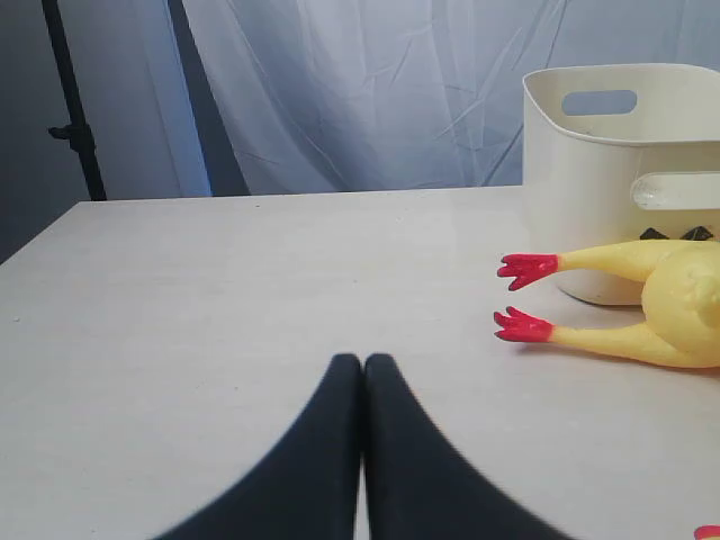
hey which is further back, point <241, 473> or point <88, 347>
point <88, 347>
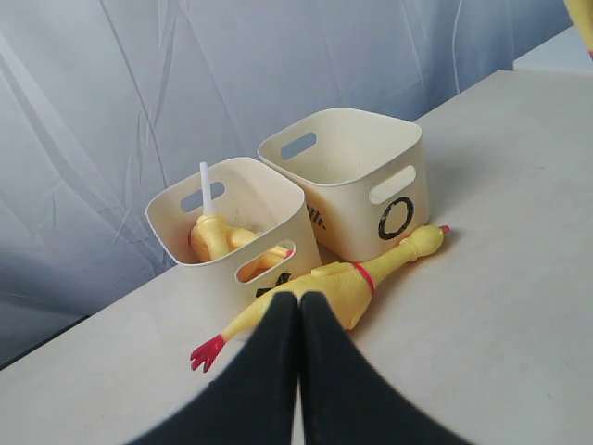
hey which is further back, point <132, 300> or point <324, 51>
point <324, 51>
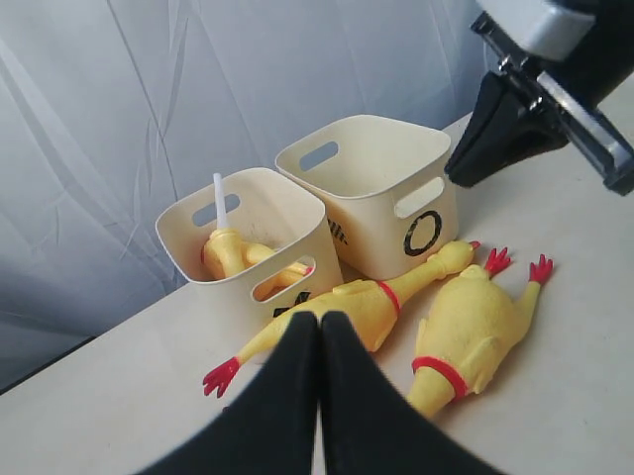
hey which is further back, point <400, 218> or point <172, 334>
point <172, 334>
